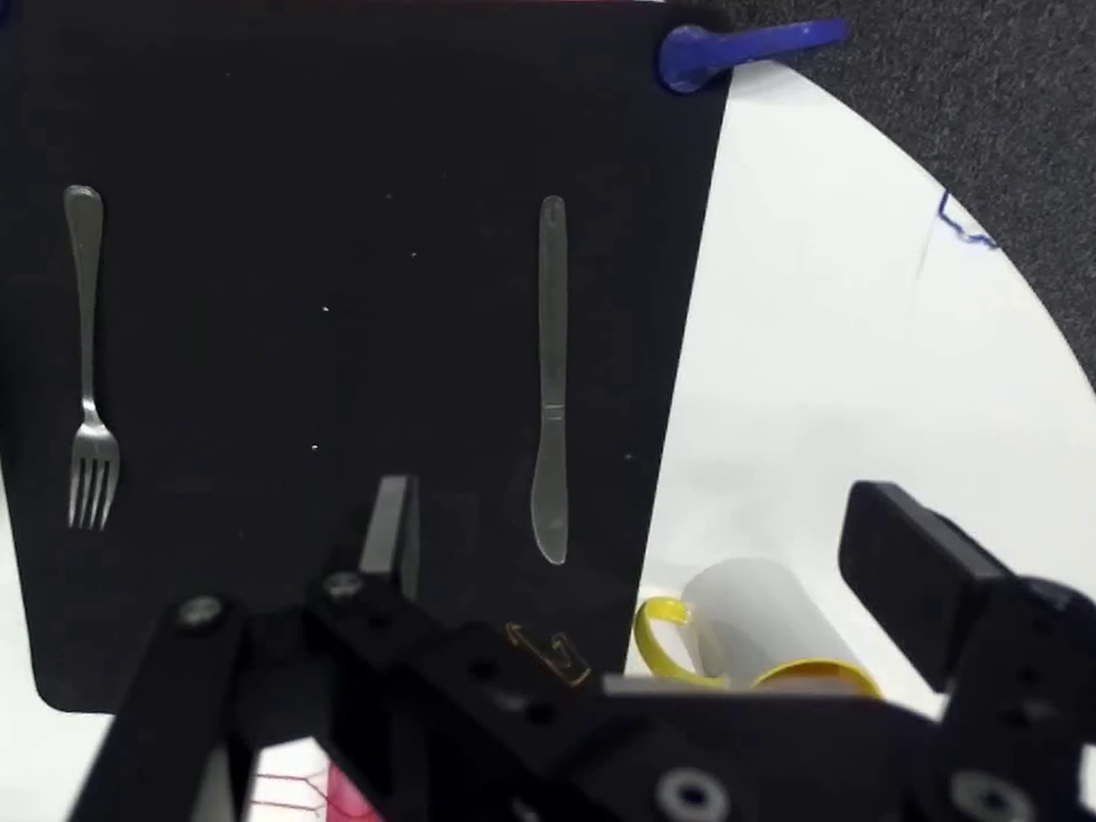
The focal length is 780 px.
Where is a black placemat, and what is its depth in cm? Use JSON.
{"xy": [325, 150], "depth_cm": 37.8}
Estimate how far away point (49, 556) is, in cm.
45.2
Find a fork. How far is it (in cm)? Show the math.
Pixel: (97, 446)
Edge pixels: (89, 187), (94, 528)
Apparent span = √((94 − 89)² + (528 − 187)²) = 341 px
True span ≈ 18.9 cm
Distance = focal length × true span / apparent span = 780 × 18.9 / 341 = 43.2 cm
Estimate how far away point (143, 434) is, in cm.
42.6
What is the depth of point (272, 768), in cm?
52.2
